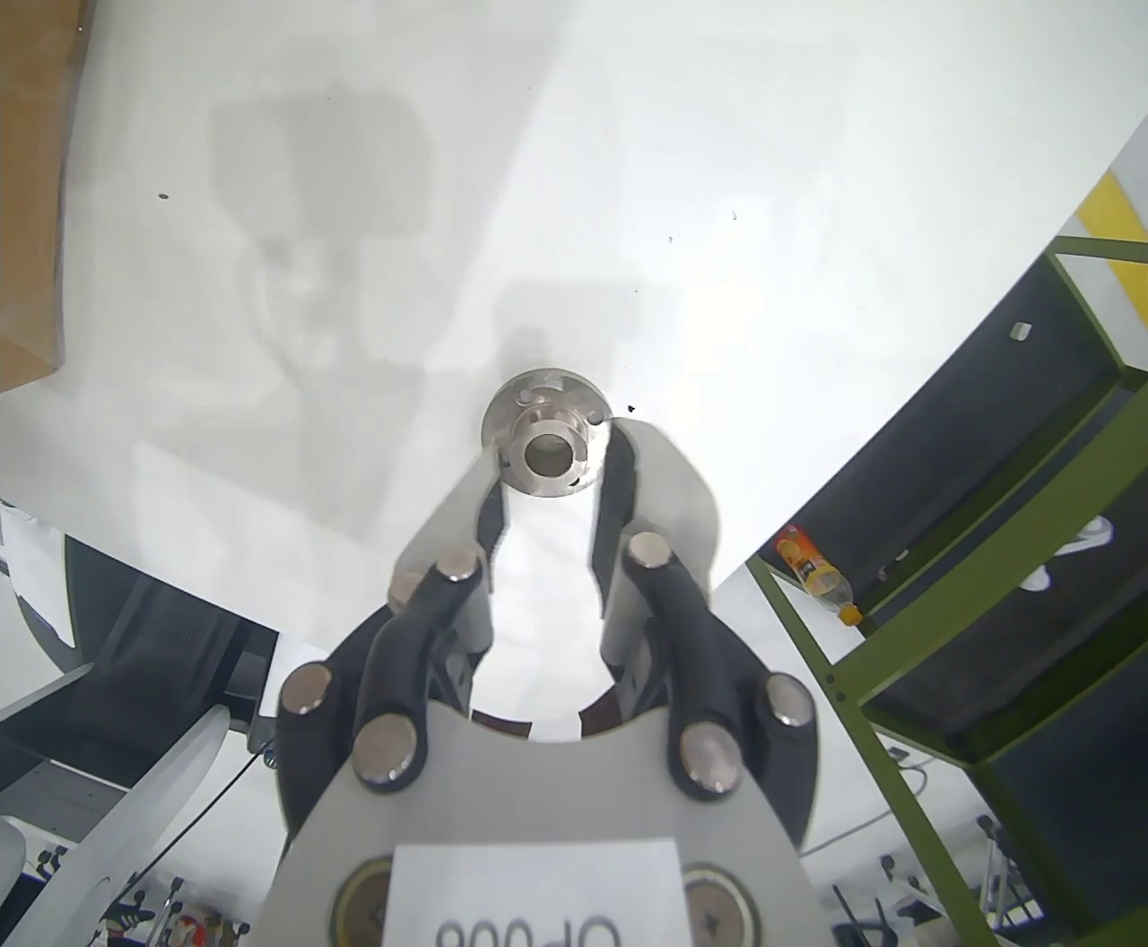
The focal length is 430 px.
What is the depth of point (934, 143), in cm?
13.2
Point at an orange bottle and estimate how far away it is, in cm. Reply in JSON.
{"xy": [819, 577], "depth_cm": 72.7}
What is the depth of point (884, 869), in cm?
175.4
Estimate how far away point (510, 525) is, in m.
0.202
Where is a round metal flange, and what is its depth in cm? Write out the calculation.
Location: (548, 422)
Edges: (531, 494), (559, 369)
Apparent span = sqrt((559 - 531)^2 + (494 - 369)^2) = 128 px
Actual span ≈ 5.1 cm
Distance = focal length * actual span / apparent span = 430 * 5.1 / 128 = 17.1 cm
